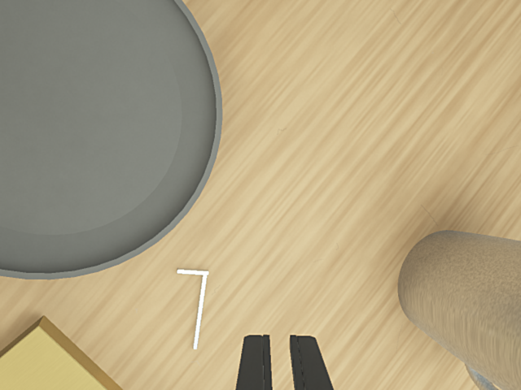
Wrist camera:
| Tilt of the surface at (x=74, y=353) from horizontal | 89 degrees |
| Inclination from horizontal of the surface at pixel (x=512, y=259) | 88 degrees |
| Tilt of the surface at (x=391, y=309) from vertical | 90 degrees |
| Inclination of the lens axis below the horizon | 72 degrees |
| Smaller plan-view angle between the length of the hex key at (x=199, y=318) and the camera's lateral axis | 82 degrees |
